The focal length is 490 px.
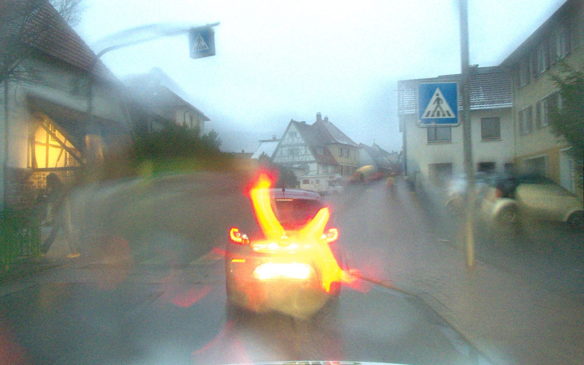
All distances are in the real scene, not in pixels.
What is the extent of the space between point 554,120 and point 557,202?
94.5 inches

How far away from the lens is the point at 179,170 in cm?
2500

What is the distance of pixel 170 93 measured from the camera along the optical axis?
54.9 meters

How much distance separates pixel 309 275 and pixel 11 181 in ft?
60.6

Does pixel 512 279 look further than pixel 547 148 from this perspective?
No

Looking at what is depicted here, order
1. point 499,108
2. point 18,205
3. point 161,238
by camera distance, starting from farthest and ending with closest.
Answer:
point 499,108, point 18,205, point 161,238

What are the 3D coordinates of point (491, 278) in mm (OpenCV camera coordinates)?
(3032, 1468, 7653)

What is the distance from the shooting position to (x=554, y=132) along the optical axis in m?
12.1

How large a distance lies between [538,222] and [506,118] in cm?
2080

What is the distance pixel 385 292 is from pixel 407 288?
368mm

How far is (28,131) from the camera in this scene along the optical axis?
21260 millimetres

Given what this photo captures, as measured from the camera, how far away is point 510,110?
3207 cm

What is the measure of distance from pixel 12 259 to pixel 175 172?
16369 millimetres

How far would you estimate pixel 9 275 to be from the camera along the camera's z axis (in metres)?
8.02

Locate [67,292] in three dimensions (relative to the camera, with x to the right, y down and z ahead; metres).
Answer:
(-4.77, 2.24, 10.24)

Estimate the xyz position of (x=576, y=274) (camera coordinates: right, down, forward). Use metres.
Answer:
(4.37, 1.41, 7.67)

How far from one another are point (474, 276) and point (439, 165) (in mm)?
26685

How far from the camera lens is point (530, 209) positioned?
13318 millimetres

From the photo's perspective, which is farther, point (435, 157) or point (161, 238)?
point (435, 157)

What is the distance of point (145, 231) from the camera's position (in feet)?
54.6

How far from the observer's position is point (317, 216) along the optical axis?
631 centimetres

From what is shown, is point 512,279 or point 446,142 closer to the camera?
point 512,279

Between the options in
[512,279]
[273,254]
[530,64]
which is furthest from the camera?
[530,64]
